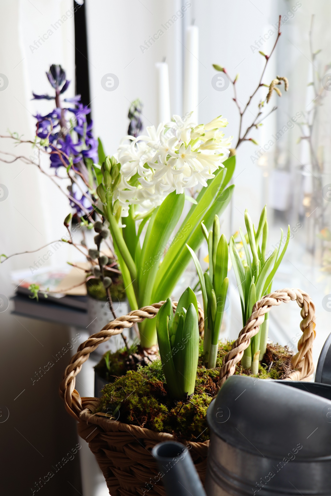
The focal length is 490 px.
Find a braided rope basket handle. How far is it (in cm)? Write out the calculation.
Pixel: (93, 345)
Edge pixels: (59, 392), (198, 302)
Size in pixels = √((198 − 59)² + (392 − 302)²) = 166 px
Actual size ≈ 16.1 cm
Distance from the camera = focal length × actual size / size in pixels = 490 × 16.1 / 166 = 47.5 cm
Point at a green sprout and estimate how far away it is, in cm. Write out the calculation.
Pixel: (255, 280)
Edge pixels: (253, 373), (265, 206)
Size in pixels = √((265 − 253)² + (373 − 206)²) = 167 px
Actual size ≈ 17.7 cm
Distance from the camera = focal length × actual size / size in pixels = 490 × 17.7 / 167 = 51.9 cm
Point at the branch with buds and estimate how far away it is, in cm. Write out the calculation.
Pixel: (261, 103)
Edge pixels: (234, 154), (279, 16)
Size in pixels = √((279 − 234)² + (154 − 16)²) = 145 px
Actual size ≈ 18.3 cm
Distance from the camera = focal length × actual size / size in pixels = 490 × 18.3 / 145 = 61.8 cm
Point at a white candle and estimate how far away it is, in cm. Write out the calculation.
Pixel: (191, 72)
Edge pixels: (192, 26), (192, 119)
Size in pixels = 119 − 26 = 93 px
Actual size ≈ 13.5 cm
Distance from the camera = focal length × actual size / size in pixels = 490 × 13.5 / 93 = 71.1 cm
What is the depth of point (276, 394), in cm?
34.7
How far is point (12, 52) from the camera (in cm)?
100.0
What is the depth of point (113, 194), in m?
0.53
